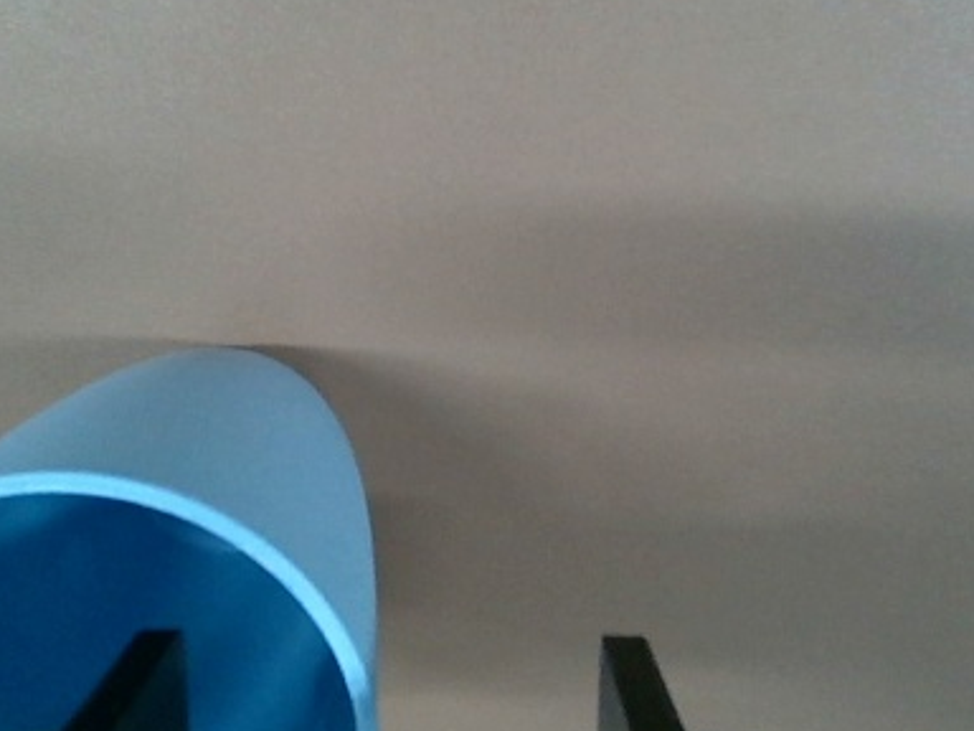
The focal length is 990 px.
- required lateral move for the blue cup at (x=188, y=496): Left.
